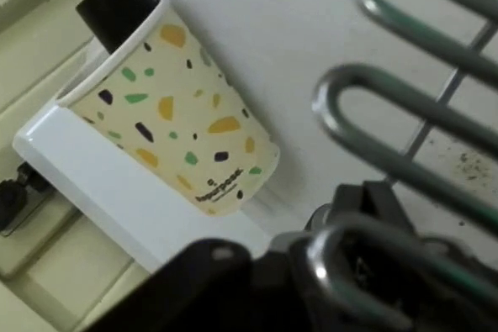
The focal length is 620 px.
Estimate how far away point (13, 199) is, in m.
0.47
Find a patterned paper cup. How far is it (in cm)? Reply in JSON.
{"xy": [152, 92], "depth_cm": 30.7}
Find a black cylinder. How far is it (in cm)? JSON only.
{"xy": [119, 6], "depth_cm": 32.6}
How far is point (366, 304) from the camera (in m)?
0.10
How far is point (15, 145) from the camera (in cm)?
46.8
